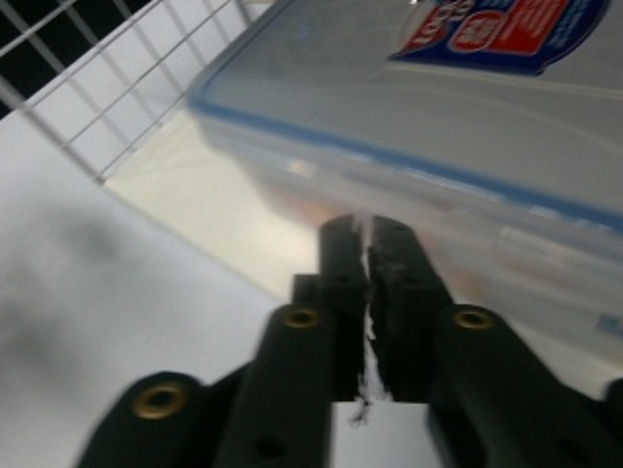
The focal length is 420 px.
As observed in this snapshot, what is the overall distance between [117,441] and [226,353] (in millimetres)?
133

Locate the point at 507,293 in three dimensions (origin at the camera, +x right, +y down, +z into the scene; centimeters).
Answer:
(7.7, 2.3, 16.4)

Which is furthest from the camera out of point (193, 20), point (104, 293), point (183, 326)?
point (193, 20)

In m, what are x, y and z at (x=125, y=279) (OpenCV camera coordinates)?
(-0.100, 0.025, 0.230)

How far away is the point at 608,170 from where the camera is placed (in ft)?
0.52

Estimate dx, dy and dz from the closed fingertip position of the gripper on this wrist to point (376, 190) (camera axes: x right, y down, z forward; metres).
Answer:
(0.019, -0.027, 0.082)

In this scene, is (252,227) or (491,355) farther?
(252,227)

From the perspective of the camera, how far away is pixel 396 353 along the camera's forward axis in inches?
3.08

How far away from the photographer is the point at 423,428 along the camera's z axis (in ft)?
0.46

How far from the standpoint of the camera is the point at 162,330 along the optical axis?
20.2 centimetres

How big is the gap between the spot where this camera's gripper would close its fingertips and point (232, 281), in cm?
10.7

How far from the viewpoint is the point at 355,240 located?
3.83 inches

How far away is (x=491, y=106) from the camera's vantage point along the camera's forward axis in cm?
19.9

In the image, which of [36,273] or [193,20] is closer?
[36,273]

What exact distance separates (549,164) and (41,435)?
0.25 meters

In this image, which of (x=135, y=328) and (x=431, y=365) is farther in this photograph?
(x=135, y=328)

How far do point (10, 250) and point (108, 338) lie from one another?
0.13 metres

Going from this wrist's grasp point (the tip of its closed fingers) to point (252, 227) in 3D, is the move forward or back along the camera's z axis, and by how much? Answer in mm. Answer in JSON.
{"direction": "forward", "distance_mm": 92}

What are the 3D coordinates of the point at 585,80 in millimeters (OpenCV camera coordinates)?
(126, -70, 190)

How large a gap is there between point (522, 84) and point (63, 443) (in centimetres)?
26.5

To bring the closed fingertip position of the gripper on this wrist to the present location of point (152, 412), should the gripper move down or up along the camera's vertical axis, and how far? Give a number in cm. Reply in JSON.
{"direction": "down", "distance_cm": 1.8}

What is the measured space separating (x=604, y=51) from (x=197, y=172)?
8.51 inches

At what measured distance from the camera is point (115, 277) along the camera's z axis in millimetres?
233

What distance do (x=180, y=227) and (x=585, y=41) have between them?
0.22m

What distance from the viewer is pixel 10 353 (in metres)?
0.22

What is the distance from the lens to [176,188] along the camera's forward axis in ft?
0.79

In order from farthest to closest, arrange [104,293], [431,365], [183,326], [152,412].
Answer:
[104,293] → [183,326] → [431,365] → [152,412]
